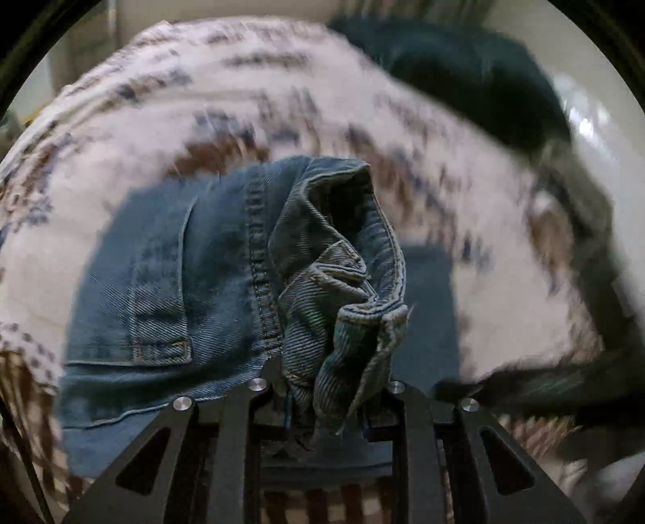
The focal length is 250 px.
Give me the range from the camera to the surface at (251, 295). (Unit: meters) 0.139 meters.
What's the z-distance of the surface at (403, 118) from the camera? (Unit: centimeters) 41.1 centimeters.
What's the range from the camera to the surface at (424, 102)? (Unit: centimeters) 50.1 centimeters.
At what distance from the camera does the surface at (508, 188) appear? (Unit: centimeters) 41.7 centimeters.
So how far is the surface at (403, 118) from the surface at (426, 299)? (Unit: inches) 15.4 inches.
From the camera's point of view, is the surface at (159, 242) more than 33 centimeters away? Nope.
